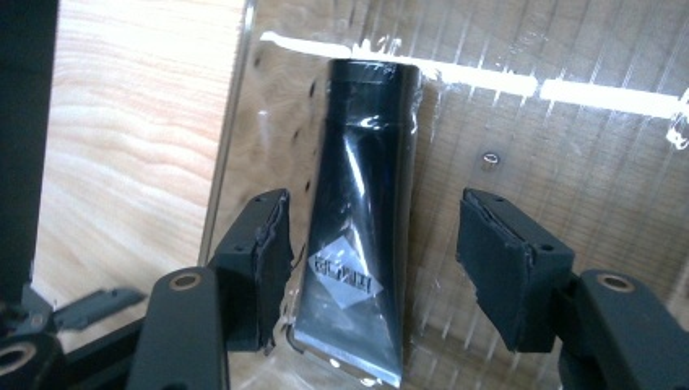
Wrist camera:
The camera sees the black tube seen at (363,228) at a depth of 5.8 inches.
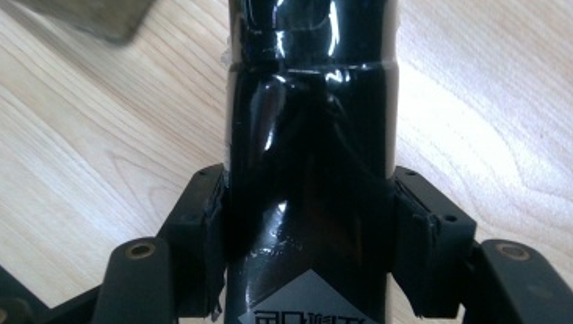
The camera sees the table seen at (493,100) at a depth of 6.5 inches.
